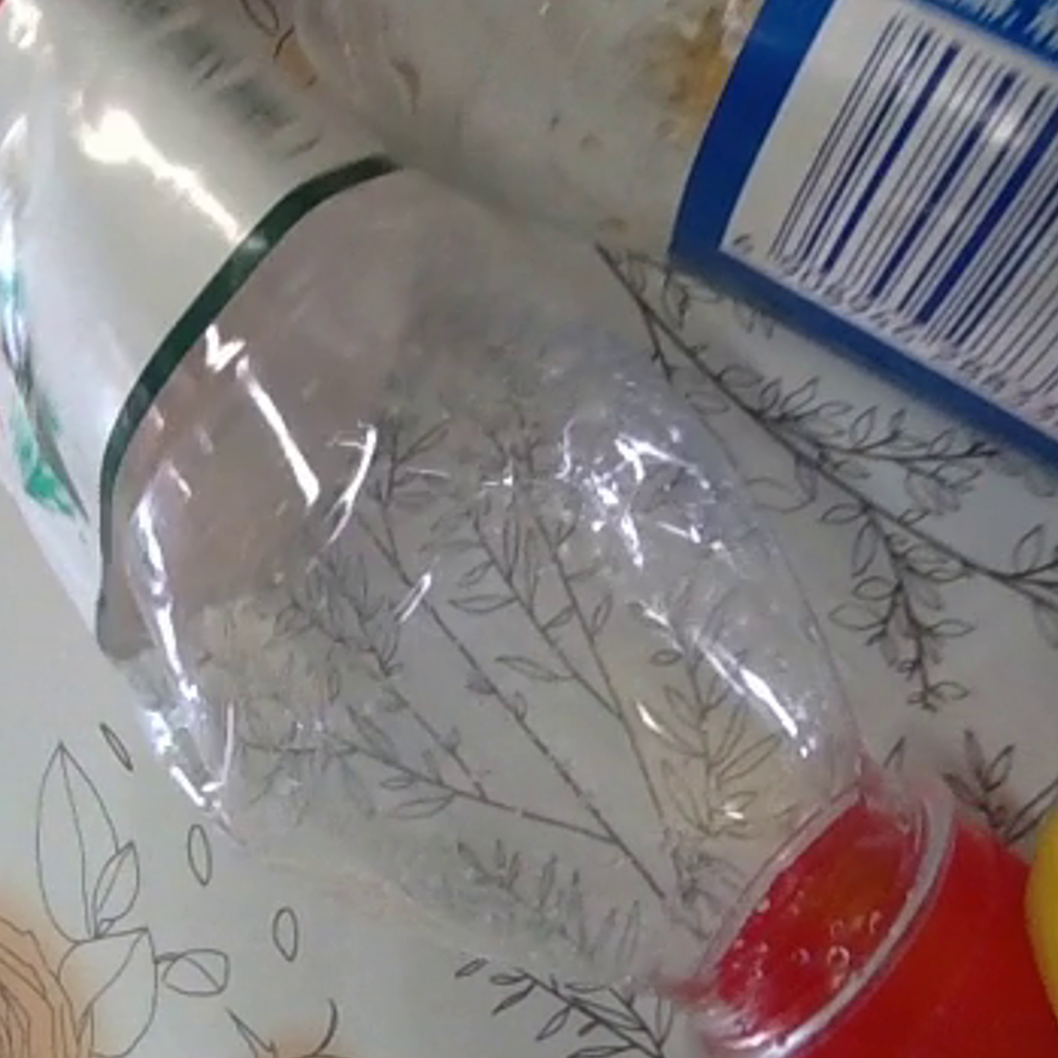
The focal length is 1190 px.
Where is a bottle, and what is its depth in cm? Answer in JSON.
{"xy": [953, 16], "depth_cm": 7.4}
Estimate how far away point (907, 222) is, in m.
0.081
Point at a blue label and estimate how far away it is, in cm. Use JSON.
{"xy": [1053, 143], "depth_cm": 7.4}
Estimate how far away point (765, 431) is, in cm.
13.4
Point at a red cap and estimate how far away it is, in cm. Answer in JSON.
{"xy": [947, 1053], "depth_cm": 9.5}
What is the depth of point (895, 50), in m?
0.076
